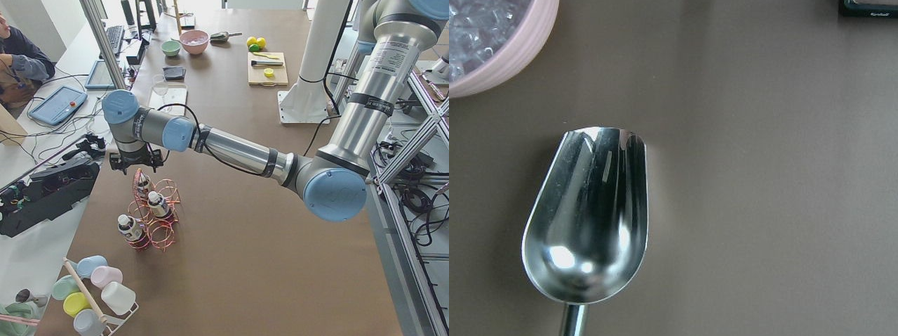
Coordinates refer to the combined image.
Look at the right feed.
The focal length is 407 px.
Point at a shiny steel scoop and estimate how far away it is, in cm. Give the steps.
Location: (590, 224)
Edges: (525, 230), (635, 275)
Apparent size = √((635 - 525)² + (275 - 230)²) = 119 px
True size ≈ 9.7 cm
Distance from the camera = focal length × true size / apparent size = 407 × 9.7 / 119 = 33.2 cm
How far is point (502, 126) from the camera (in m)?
0.368
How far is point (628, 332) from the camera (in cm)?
36.1
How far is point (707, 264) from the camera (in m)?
0.365
